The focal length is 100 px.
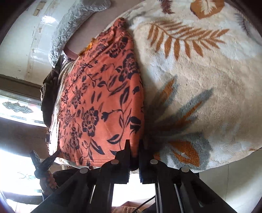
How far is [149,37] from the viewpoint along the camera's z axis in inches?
5.96

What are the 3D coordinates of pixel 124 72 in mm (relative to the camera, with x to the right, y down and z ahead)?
(-14, -78, 173)

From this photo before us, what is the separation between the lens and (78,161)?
0.235 metres

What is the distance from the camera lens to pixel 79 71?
1.172ft

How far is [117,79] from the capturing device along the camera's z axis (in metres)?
0.183

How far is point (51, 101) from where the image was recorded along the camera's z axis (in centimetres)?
67.4

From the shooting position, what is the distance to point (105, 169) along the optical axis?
0.069m

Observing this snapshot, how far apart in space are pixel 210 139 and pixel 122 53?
228mm

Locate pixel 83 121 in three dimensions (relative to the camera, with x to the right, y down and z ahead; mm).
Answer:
(-126, 17, 236)

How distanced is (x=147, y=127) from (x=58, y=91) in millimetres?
858

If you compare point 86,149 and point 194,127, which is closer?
point 194,127

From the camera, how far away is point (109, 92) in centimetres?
18.9

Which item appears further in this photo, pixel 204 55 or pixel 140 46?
pixel 140 46

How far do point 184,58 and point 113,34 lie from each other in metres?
0.276

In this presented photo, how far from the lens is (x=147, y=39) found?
15.5 centimetres

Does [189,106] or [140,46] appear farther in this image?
[140,46]

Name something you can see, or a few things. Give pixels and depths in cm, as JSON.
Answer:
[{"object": "blanket", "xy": [204, 73], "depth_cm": 9.0}]

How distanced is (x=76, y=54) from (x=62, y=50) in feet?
0.443
